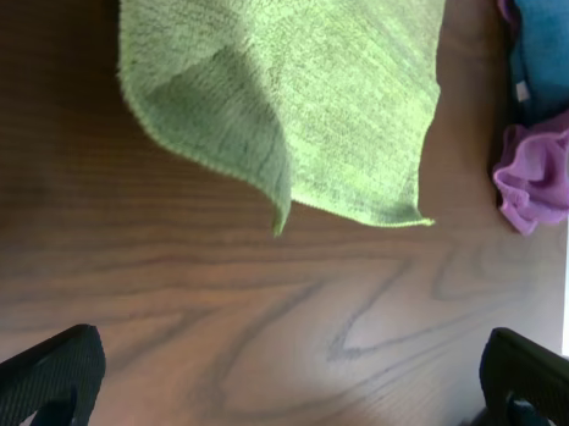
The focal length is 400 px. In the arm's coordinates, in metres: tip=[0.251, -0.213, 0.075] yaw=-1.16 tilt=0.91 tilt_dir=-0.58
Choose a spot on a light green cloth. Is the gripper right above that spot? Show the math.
Light green cloth: pixel (281, 88)
Where the gripper would land: (125, 291)
Error right in the image ≈ 0.078 m
Error up in the image ≈ 0.094 m
Image right, in the arm's axes = (cos(yaw), sin(yaw)) = (cos(-1.16), sin(-1.16)) = (0.399, -0.917)
Image up, in the arm's axes = (-sin(yaw), cos(yaw)) = (0.917, 0.399)
Move = error right × image right + error up × image up = 0.078 × (0.399, -0.917) + 0.094 × (0.917, 0.399) = (0.117, -0.034) m
New position = tip + move = (0.251, -0.213) + (0.117, -0.034) = (0.368, -0.247) m
Length of the move = √(0.117² + (-0.034)²) = 0.122 m
Lined up (within 0.02 m)? 0.122 ≥ 0.02, so no
